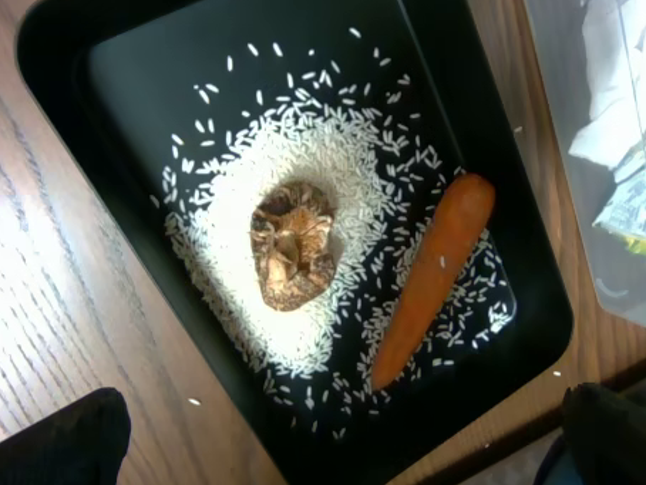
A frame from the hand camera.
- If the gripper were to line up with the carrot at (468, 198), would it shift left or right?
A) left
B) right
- B)
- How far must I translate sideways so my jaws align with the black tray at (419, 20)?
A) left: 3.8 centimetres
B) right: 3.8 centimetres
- B)
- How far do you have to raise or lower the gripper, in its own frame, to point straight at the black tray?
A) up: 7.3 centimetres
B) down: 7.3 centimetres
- A)
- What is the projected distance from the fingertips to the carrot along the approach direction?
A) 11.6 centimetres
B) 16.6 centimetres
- B)
